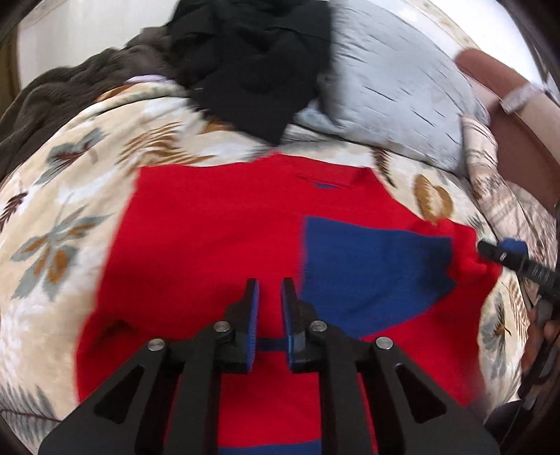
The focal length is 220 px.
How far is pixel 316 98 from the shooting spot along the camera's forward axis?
0.358 meters

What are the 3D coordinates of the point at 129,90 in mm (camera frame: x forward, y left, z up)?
(294, 277, 273)

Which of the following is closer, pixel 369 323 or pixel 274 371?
pixel 274 371

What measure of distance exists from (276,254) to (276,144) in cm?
19.7

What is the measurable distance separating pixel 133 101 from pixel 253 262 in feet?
1.296

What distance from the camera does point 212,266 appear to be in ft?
0.492

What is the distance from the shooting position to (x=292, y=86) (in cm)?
26.6

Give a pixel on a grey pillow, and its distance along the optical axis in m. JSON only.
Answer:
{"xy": [385, 88], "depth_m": 0.290}

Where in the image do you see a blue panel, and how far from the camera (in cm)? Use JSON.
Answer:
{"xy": [368, 266], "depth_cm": 16.8}

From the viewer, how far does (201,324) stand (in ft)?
0.401

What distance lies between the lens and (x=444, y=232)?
20.8cm

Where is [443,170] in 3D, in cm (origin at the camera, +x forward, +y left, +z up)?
(41.0, -45.3, 14.9)

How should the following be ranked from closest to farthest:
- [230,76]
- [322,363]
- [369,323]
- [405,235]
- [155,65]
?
[322,363], [369,323], [405,235], [230,76], [155,65]

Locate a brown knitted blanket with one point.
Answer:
[70,91]

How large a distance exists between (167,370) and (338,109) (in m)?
0.393

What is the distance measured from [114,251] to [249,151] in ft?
0.699

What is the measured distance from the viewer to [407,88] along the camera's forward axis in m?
0.296

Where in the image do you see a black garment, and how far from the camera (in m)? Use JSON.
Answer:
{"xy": [252, 63], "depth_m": 0.250}

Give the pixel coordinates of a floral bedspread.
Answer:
[70, 210]

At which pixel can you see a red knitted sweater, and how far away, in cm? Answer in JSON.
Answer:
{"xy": [210, 245], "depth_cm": 16.1}

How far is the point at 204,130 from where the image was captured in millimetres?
309

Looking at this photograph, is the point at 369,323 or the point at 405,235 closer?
the point at 369,323

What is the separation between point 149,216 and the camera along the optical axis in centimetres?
16.7
